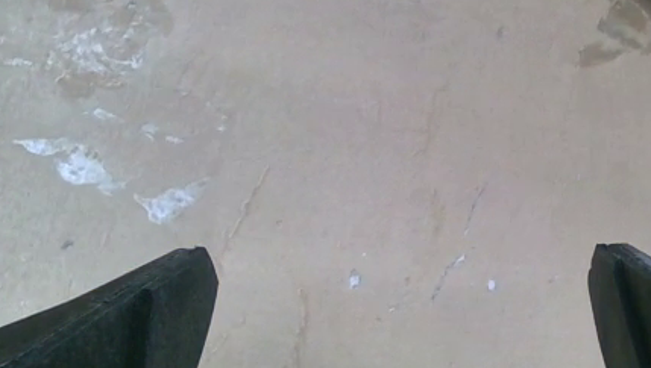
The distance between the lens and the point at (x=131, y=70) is 29.7 cm.
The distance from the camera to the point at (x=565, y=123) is 34.7 cm.
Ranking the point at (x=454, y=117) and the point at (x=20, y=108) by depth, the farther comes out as the point at (x=454, y=117).
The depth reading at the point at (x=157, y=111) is 29.6 cm.
